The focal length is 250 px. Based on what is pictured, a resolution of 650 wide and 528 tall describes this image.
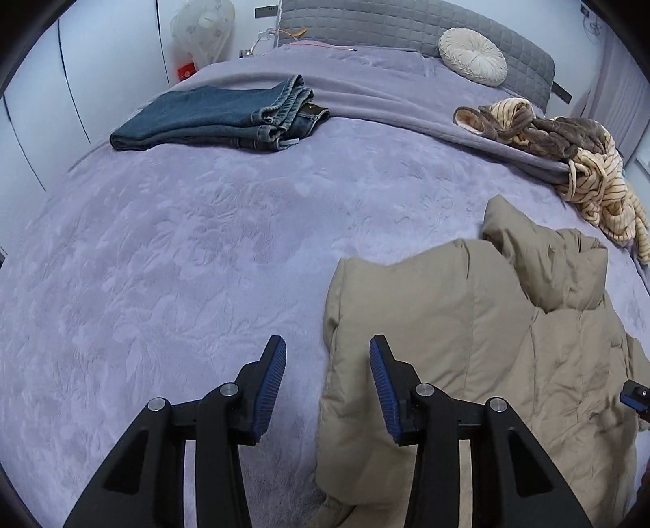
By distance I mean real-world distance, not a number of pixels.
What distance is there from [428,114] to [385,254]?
0.406m

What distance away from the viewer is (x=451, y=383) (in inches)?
5.49

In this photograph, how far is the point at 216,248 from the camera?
0.218 m

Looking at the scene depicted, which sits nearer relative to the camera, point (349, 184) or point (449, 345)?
point (449, 345)

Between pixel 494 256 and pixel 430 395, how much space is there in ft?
0.650

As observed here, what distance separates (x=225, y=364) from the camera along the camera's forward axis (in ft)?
0.555

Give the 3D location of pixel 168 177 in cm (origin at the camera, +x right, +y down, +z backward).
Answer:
(-21.7, -13.8, -27.4)

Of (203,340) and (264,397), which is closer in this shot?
(264,397)

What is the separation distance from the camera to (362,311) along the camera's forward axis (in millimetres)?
159

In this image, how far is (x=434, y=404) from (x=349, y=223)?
20.2 centimetres

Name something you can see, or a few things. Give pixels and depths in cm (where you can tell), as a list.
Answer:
- purple bed (183, 264): 20.6 cm
- striped garment (573, 163)
- beige puffer jacket (467, 345): 15.1 cm

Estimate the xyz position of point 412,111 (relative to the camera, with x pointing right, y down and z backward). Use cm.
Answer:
(17.7, -34.4, -41.4)

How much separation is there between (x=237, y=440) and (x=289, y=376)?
4.29 inches

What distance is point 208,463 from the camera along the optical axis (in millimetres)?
45

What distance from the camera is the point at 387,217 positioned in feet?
0.854

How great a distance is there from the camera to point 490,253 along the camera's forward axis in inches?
8.25

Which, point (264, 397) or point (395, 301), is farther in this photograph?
point (395, 301)

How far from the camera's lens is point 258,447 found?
142mm
